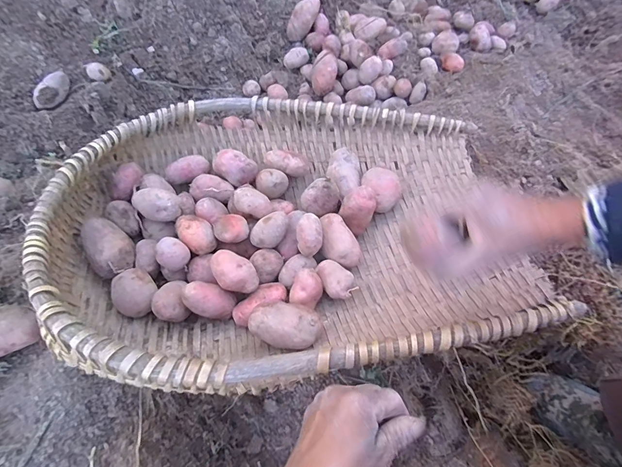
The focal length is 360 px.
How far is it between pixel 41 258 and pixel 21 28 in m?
0.661

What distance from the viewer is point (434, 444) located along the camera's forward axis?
519 mm

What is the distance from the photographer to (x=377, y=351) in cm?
32.8

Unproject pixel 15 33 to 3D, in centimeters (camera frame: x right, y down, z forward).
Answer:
(-60.6, -41.1, 74.8)

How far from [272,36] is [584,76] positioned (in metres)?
0.686

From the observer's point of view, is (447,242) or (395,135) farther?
(395,135)

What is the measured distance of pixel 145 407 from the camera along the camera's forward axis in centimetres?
49.1

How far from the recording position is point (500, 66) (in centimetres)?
78.1

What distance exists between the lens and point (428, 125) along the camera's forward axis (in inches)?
23.23

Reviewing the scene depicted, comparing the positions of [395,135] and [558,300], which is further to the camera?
[395,135]

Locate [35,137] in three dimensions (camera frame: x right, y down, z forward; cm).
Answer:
(-51.7, -18.0, 68.3)

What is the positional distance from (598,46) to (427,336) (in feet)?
3.446

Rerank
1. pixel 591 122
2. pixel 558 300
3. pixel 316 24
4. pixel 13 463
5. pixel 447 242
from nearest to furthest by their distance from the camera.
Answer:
1. pixel 447 242
2. pixel 558 300
3. pixel 13 463
4. pixel 591 122
5. pixel 316 24

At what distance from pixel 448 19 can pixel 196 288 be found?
89.4cm

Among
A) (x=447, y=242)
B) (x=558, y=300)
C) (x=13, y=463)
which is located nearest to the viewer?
(x=447, y=242)

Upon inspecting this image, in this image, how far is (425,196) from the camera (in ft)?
1.867

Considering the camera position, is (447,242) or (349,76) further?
(349,76)

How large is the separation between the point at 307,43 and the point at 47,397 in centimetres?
83.1

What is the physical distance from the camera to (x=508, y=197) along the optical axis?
285mm

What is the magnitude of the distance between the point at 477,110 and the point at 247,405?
0.649 m

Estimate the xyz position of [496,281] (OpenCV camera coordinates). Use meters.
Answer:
(0.224, 0.058, 0.440)

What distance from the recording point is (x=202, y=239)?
49.4cm

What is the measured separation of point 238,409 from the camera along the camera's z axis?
0.517m
